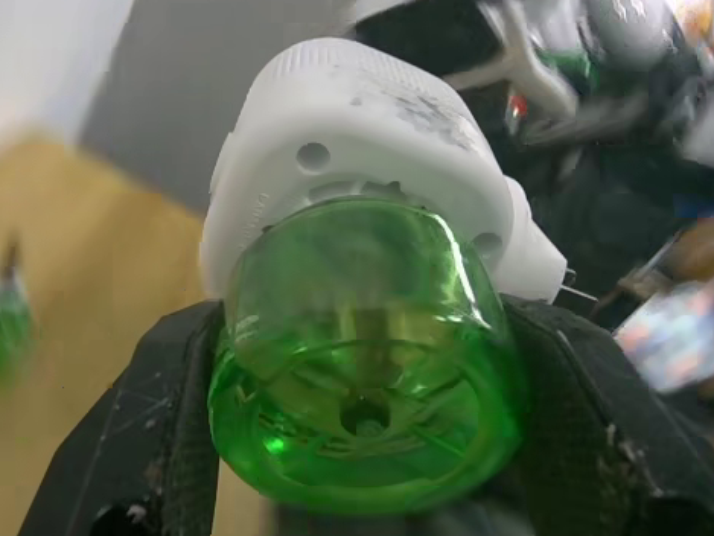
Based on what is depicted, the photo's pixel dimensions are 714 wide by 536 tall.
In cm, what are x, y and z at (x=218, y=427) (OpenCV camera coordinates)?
(-1.8, 2.1, 7.7)

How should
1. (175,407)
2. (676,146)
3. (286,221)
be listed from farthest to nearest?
1. (676,146)
2. (286,221)
3. (175,407)

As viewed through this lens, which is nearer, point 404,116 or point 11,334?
point 404,116

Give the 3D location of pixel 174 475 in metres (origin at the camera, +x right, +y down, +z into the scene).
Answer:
(-0.019, 0.022, 0.061)

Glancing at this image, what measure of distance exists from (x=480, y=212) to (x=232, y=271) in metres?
0.042

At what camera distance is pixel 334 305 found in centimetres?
7.5

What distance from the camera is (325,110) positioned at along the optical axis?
9.2 cm

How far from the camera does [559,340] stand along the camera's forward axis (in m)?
0.078

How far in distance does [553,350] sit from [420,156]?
0.119 ft

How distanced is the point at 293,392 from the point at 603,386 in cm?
3.7

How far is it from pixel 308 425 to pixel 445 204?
0.042 m

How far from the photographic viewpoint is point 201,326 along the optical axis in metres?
0.083

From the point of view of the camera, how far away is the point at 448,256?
0.276 feet

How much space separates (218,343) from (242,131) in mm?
38

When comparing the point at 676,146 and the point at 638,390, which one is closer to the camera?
the point at 638,390

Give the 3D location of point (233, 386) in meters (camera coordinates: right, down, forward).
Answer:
(-0.016, 0.015, 0.075)

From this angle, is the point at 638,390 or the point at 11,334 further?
the point at 11,334

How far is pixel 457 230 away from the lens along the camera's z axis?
0.093 m

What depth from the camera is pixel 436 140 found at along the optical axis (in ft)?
0.315

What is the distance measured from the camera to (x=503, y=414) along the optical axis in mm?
80

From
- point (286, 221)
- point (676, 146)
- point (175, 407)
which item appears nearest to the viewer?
point (175, 407)

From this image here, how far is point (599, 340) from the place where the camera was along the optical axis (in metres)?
0.078
